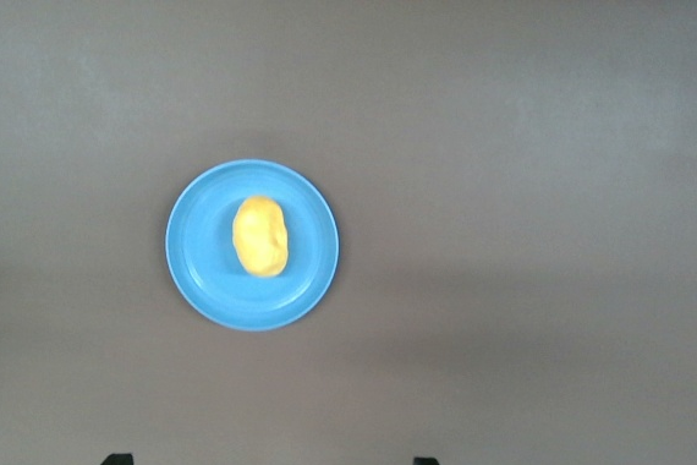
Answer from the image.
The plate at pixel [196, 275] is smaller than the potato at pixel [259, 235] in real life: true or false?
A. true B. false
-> B. false
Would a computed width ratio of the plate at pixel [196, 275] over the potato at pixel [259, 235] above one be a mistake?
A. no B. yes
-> A. no
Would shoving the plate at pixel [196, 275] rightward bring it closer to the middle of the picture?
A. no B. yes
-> B. yes
